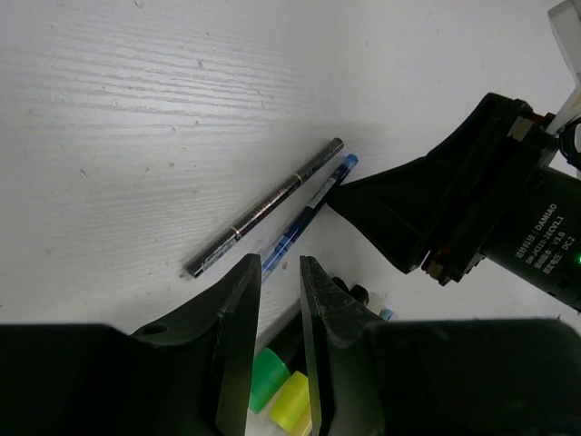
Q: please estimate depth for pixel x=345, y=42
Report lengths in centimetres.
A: Around 26.8 cm.
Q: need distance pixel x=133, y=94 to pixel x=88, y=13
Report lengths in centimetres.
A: Around 4.1 cm.
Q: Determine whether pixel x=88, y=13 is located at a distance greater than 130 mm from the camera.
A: Yep.
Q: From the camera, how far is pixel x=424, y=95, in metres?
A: Around 0.327 m.
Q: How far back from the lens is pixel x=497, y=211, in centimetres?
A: Around 16.6 cm.
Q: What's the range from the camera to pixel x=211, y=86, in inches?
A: Around 8.2 in.
